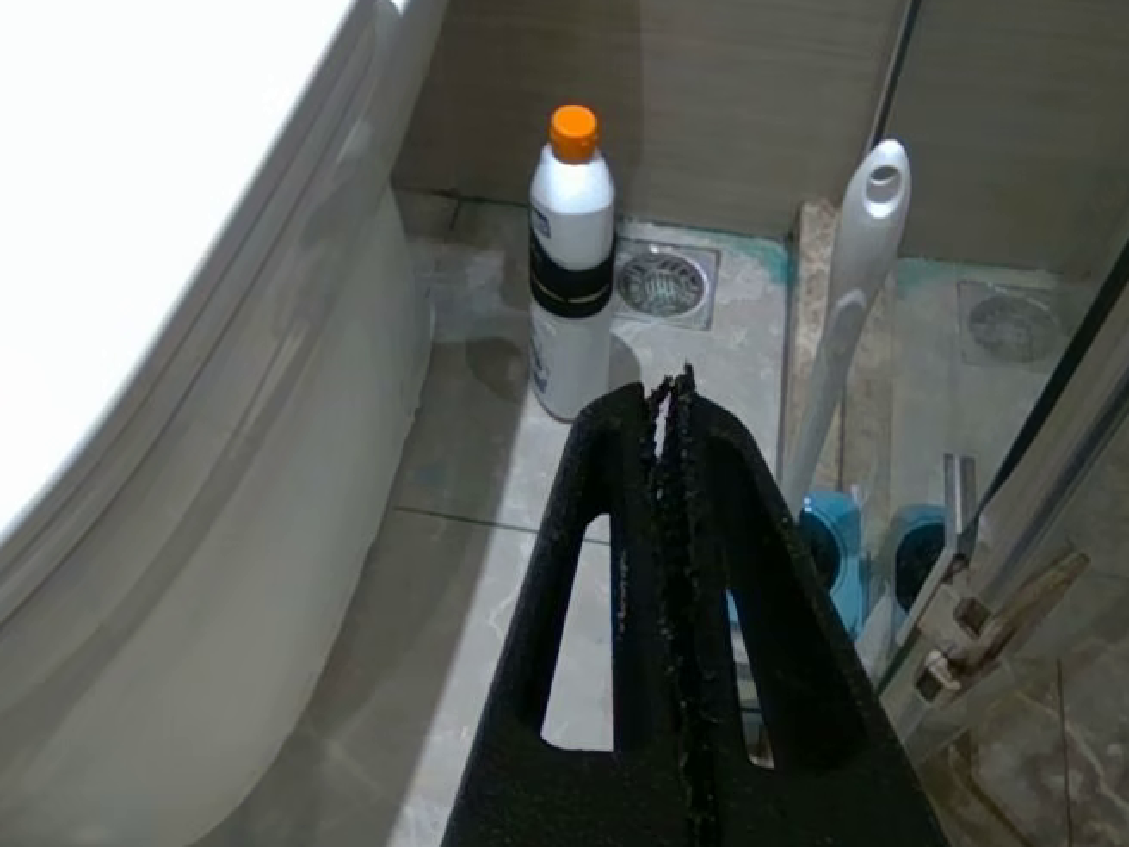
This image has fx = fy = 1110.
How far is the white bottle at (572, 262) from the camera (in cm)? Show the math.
Real size ~ 6.0 cm
Endpoints: (531, 261), (613, 263)
Apparent size = sqrt((613 - 531)**2 + (263 - 261)**2) = 82 px
Depth = focal length * real size / apparent size = 1110 * 6.0 / 82 = 81.2 cm
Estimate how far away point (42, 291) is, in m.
0.40
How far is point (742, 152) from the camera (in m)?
0.99
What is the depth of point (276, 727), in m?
0.75
